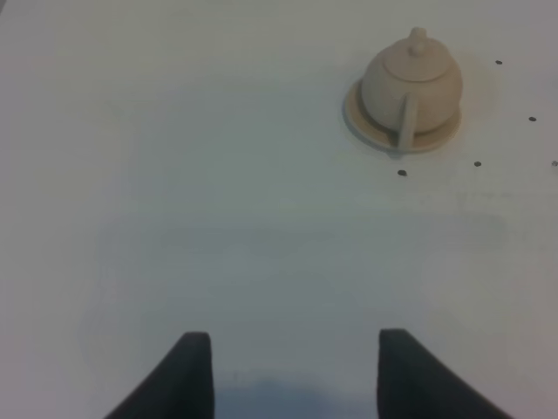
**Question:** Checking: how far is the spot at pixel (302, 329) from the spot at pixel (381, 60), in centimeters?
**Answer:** 24 centimeters.

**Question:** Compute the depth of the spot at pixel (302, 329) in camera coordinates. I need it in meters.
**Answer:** 0.38 meters.

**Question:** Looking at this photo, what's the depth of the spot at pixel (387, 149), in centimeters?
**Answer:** 48 centimeters.

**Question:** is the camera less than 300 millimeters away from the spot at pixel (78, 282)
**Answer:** No.

